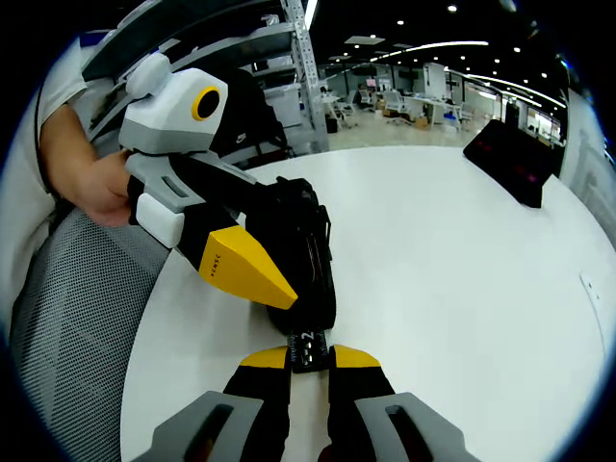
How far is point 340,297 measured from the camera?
16.3 cm

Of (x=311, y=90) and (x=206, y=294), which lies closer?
(x=206, y=294)

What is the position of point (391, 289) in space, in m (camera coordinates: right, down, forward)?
(0.067, 0.038, 0.158)

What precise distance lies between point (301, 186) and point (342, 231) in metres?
0.092

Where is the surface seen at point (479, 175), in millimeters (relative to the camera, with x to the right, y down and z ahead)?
(325, -132, 275)

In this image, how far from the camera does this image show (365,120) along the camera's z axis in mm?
3631

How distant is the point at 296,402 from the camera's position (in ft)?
0.344

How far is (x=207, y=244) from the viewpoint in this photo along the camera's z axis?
0.278 feet

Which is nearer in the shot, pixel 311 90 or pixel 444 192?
pixel 444 192

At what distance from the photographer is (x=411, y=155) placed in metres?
0.363

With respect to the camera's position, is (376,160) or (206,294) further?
(376,160)

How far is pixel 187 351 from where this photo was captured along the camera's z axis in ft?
0.453

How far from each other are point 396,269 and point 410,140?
3261 mm

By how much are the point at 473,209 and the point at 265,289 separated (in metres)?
0.275

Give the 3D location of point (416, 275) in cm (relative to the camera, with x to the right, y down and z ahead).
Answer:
(9.2, 2.8, 16.1)

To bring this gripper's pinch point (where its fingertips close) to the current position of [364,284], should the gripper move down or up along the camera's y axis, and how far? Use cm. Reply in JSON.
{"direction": "up", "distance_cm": 2.7}

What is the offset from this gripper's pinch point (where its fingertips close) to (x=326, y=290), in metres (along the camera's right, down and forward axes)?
(0.006, -0.032, 0.002)

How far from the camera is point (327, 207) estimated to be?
0.262 metres

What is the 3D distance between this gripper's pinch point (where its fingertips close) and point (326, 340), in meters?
0.018

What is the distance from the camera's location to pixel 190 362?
0.427ft

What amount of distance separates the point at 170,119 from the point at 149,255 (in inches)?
9.01

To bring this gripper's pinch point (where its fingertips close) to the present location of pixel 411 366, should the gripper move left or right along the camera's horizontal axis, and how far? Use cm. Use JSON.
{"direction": "right", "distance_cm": 6.4}

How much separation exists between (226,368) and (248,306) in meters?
0.060

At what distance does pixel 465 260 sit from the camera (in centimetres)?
15.8

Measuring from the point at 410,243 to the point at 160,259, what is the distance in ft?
1.079

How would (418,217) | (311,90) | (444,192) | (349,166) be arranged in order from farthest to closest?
(311,90)
(349,166)
(444,192)
(418,217)

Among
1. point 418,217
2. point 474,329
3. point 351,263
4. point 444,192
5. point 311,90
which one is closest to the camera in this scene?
point 474,329
